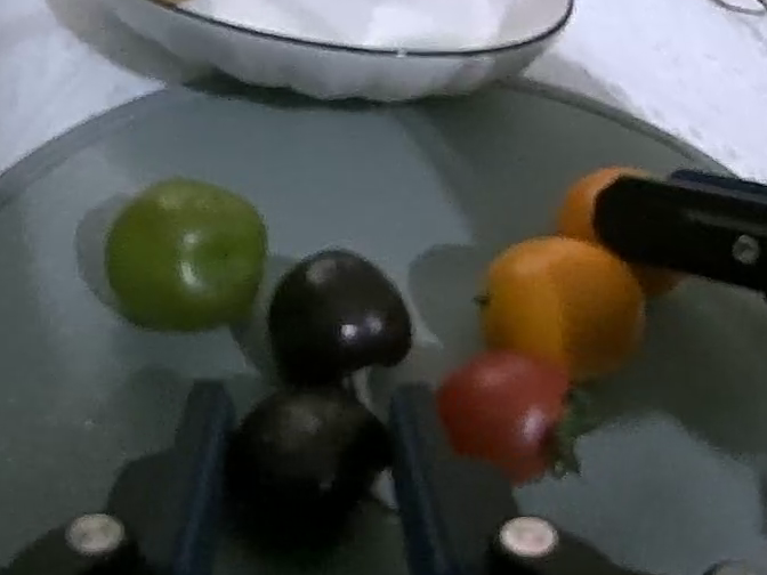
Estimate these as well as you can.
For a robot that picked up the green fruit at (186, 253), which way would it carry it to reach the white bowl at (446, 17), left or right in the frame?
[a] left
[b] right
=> b
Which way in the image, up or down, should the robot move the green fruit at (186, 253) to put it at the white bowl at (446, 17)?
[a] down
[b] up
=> b
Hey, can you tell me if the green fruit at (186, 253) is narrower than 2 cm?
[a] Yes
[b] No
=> b
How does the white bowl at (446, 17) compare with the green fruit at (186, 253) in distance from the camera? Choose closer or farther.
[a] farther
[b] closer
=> a
